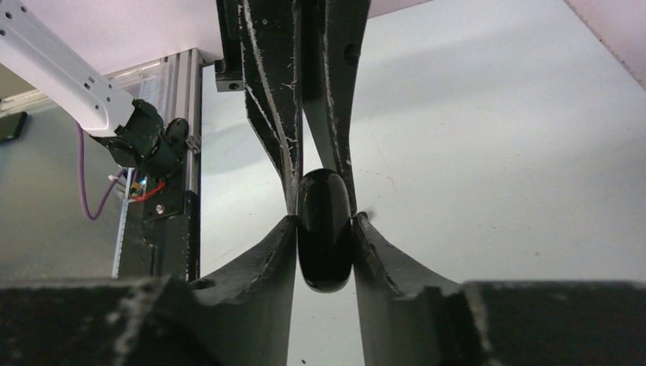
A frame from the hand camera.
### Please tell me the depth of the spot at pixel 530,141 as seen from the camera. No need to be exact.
Around 19in

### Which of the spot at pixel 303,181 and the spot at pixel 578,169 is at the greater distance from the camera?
The spot at pixel 578,169

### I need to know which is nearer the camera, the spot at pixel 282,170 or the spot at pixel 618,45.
The spot at pixel 282,170

